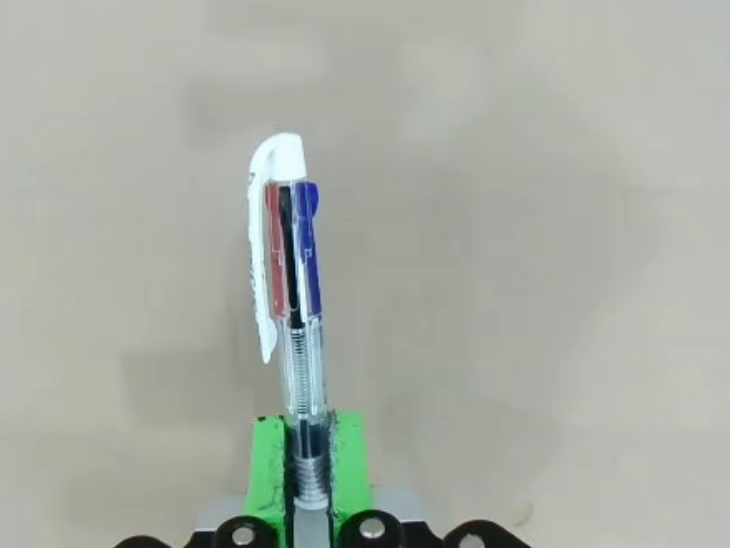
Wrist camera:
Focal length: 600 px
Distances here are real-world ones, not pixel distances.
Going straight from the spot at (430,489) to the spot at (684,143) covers 137 millimeters.
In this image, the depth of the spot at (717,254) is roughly 172 millimeters.
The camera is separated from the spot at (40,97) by 141 millimeters.
